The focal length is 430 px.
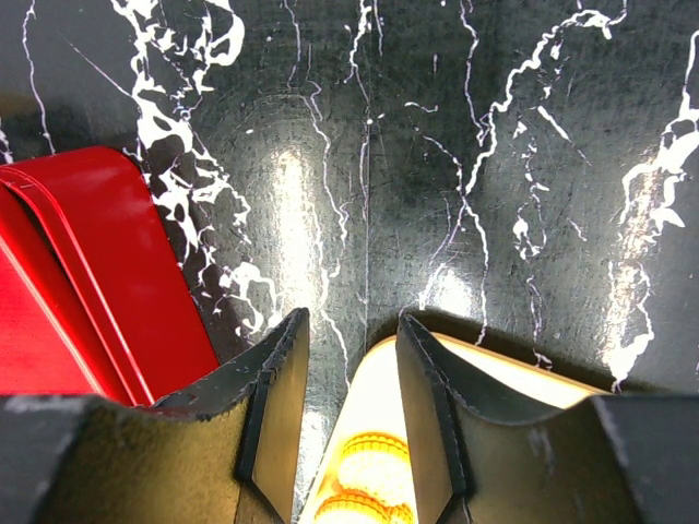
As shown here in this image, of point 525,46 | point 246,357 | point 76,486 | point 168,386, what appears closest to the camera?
point 76,486

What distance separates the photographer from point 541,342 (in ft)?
0.68

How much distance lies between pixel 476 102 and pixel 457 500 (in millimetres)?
149

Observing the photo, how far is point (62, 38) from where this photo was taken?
0.19 m

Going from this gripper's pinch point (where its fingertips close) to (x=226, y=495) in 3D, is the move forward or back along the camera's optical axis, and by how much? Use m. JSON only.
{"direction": "back", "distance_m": 0.086}

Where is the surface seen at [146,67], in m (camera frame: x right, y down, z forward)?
(-0.092, -0.088, 0.188)

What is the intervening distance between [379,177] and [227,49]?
0.08m

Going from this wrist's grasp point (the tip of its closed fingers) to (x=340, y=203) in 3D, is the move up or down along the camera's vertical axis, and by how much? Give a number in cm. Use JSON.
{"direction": "up", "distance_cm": 4.8}

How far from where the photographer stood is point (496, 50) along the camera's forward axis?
0.16m

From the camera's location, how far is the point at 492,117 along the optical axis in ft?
0.56

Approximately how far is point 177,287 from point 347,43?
5.65 inches

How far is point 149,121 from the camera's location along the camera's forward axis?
0.647 feet

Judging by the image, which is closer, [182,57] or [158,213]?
[182,57]

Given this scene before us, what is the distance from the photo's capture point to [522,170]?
0.18m

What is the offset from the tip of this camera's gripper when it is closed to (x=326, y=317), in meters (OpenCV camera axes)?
(-0.013, 0.007, 0.074)

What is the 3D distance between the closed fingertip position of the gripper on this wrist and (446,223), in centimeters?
7.2

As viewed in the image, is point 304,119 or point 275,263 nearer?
point 304,119

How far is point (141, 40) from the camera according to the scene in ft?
0.60

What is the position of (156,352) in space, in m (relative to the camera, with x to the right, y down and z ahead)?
(-0.092, 0.040, 0.199)

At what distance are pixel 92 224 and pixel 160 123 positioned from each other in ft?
0.19

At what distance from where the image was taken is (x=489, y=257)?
195 millimetres

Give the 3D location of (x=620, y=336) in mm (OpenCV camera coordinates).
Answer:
(125, 33, 199)

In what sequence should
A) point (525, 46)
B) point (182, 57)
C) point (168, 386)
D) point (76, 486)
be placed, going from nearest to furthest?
point (76, 486), point (525, 46), point (182, 57), point (168, 386)

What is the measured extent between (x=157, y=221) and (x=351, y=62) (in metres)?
0.12

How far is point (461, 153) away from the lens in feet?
0.59

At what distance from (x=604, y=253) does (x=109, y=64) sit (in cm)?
23.5

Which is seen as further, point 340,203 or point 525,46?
point 340,203
